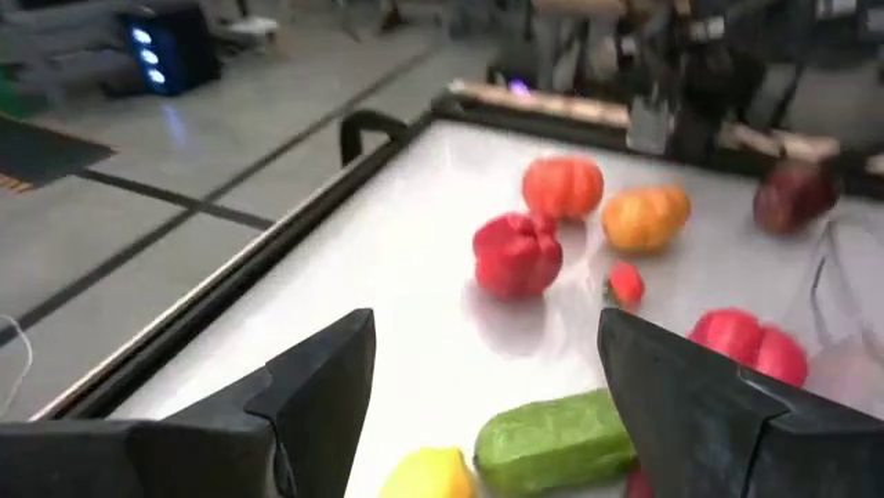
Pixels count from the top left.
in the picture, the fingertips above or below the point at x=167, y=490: Above
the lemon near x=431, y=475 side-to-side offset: Left 1.9 cm
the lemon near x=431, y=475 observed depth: 24.3 cm
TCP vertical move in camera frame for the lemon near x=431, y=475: Down
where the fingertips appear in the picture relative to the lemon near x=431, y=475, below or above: Above
